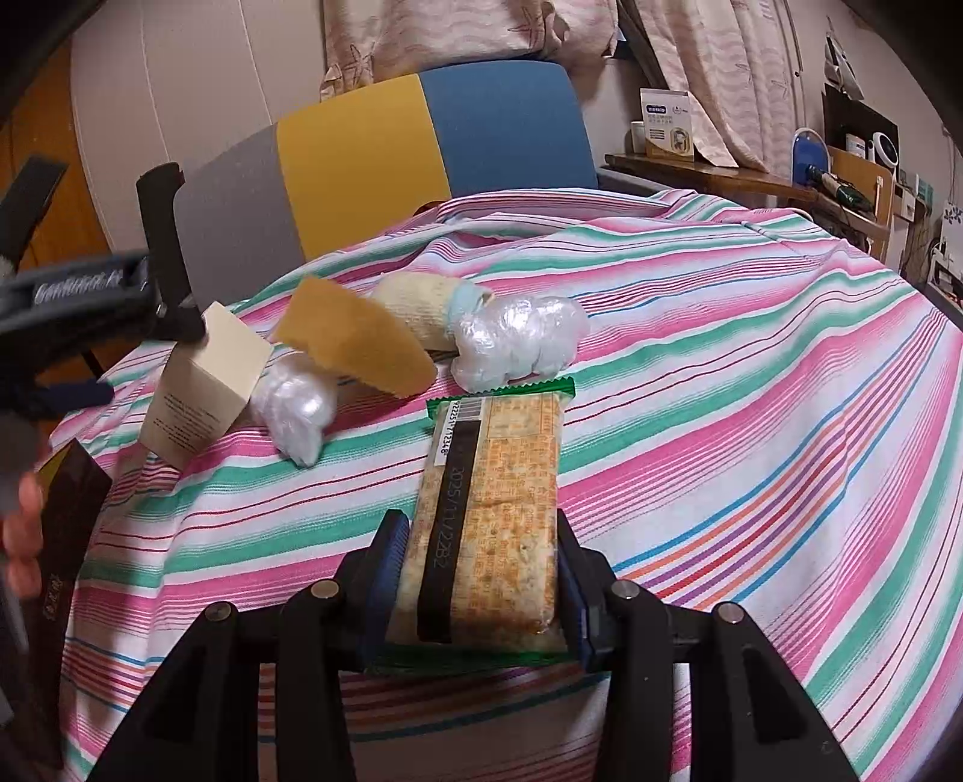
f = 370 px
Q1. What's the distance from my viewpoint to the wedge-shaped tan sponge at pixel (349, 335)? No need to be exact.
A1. approx. 14 centimeters

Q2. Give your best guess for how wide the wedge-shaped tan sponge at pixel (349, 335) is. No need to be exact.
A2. approx. 3 centimeters

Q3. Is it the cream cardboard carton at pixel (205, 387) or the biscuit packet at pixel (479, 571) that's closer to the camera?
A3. the biscuit packet

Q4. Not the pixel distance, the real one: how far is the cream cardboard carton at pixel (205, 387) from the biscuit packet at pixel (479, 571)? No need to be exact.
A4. approx. 16 centimeters

